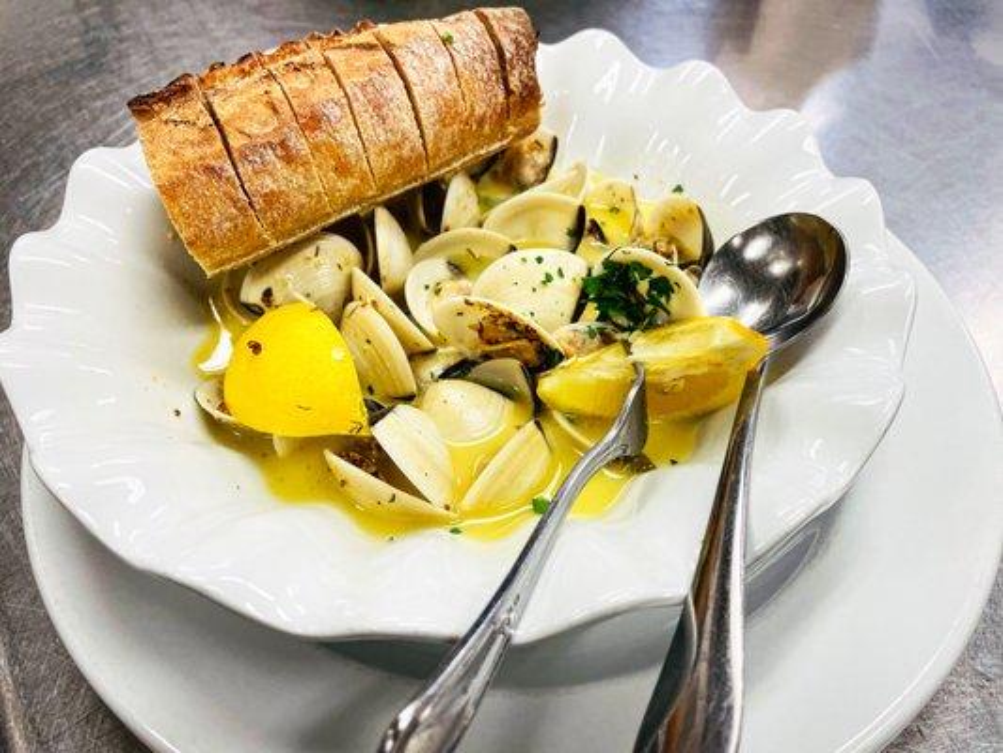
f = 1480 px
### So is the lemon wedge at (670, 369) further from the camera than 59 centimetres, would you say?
No

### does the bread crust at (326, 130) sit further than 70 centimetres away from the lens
No

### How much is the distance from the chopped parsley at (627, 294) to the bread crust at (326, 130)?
11.3 centimetres

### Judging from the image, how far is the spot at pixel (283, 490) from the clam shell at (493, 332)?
8.2 centimetres

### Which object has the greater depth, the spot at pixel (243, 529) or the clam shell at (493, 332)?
The clam shell at (493, 332)

